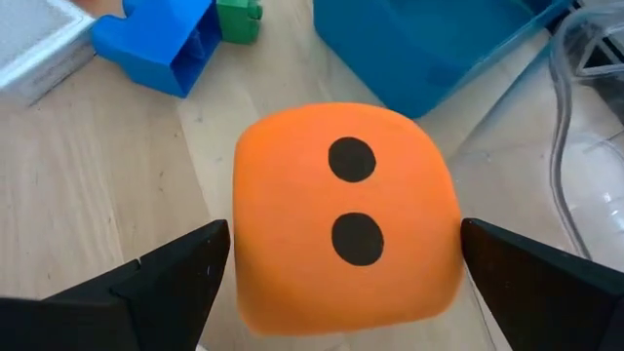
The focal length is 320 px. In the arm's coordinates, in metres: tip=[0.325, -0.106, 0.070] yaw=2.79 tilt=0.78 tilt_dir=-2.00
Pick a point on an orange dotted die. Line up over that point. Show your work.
Orange dotted die: pixel (347, 250)
Going straight down, the gripper lands at: (344, 229)
Gap right in the image ≈ -0.001 m
Gap up in the image ≈ -0.009 m
Image right, in the arm's axes = (cos(yaw), sin(yaw)) = (cos(2.79), sin(2.79)) = (-0.939, 0.344)
Image up, in the arm's axes = (-sin(yaw), cos(yaw)) = (-0.344, -0.939)
Move = gap right × image right + gap up × image up = -0.001 × (-0.939, 0.344) + (-0.009) × (-0.344, -0.939) = (0.004, 0.008) m
Goal = tip + move = (0.325, -0.106) + (0.004, 0.008) = (0.329, -0.098) m
Distance to move = √(0.004² + 0.008²) = 0.009 m
Already lined up (within 0.02 m)? 0.009 < 0.02, so yes
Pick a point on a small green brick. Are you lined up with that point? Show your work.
Small green brick: pixel (235, 19)
Going straight down, the gripper lands at: (344, 229)
Gap right in the image ≈ -0.058 m
Gap up in the image ≈ 0.147 m
Image right, in the arm's axes = (cos(yaw), sin(yaw)) = (cos(2.79), sin(2.79)) = (-0.939, 0.344)
Image up, in the arm's axes = (-sin(yaw), cos(yaw)) = (-0.344, -0.939)
Move = gap right × image right + gap up × image up = -0.058 × (-0.939, 0.344) + 0.147 × (-0.344, -0.939) = (0.004, -0.158) m
Goal = tip + move = (0.325, -0.106) + (0.004, -0.158) = (0.329, -0.264) m
Distance to move = √(0.004² + (-0.158)²) = 0.158 m
Lined up (within 0.02 m)? 0.158 ≥ 0.02, so no
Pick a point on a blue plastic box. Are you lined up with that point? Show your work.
Blue plastic box: pixel (416, 45)
Going straight down, the gripper lands at: (344, 229)
Gap right in the image ≈ 0.041 m
Gap up in the image ≈ 0.094 m
Image right, in the arm's axes = (cos(yaw), sin(yaw)) = (cos(2.79), sin(2.79)) = (-0.939, 0.344)
Image up, in the arm's axes = (-sin(yaw), cos(yaw)) = (-0.344, -0.939)
Move = gap right × image right + gap up × image up = 0.041 × (-0.939, 0.344) + 0.094 × (-0.344, -0.939) = (-0.071, -0.074) m
Goal = tip + move = (0.325, -0.106) + (-0.071, -0.074) = (0.254, -0.180) m
Distance to move = √((-0.071)² + (-0.074)²) = 0.103 m
Lined up (within 0.02 m)? 0.103 ≥ 0.02, so no
